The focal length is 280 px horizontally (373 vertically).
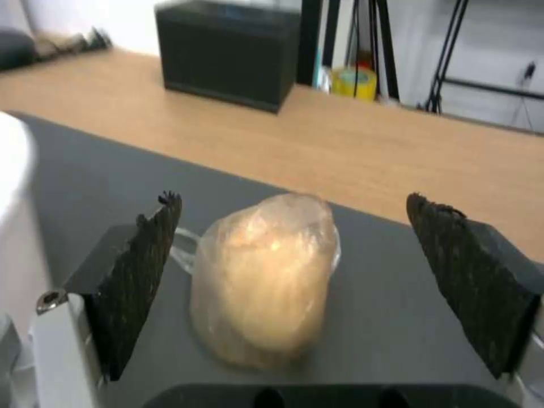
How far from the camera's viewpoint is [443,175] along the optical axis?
0.320 meters

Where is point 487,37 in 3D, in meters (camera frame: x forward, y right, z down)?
(2.119, 1.678, -0.966)

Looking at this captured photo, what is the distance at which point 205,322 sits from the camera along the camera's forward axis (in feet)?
0.531

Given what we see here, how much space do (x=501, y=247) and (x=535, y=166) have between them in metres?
0.376

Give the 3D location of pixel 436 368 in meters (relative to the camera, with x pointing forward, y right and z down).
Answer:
(0.170, 0.103, 0.079)

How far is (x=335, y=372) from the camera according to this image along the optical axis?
166 mm

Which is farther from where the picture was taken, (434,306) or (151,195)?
(151,195)

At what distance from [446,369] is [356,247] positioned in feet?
0.291

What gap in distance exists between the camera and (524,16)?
2006 mm

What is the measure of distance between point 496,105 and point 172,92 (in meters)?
2.757

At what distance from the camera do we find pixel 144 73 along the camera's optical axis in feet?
1.540

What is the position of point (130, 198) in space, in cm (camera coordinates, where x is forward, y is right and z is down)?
(25.4, -13.3, -0.2)

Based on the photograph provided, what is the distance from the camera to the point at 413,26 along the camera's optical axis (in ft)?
7.496

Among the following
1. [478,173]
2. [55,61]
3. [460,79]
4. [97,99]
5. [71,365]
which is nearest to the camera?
[71,365]

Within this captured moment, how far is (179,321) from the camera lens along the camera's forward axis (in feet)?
0.592

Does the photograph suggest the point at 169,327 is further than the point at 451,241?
Yes

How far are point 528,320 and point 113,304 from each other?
11.2cm

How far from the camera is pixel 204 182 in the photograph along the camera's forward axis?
279 millimetres

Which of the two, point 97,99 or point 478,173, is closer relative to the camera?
point 478,173

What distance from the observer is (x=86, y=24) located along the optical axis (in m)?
0.593

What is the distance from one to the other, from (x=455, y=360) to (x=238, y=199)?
7.62 inches

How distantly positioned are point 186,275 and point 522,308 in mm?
188

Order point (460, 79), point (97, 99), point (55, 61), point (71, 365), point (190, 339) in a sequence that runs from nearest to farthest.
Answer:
point (71, 365) < point (190, 339) < point (97, 99) < point (55, 61) < point (460, 79)
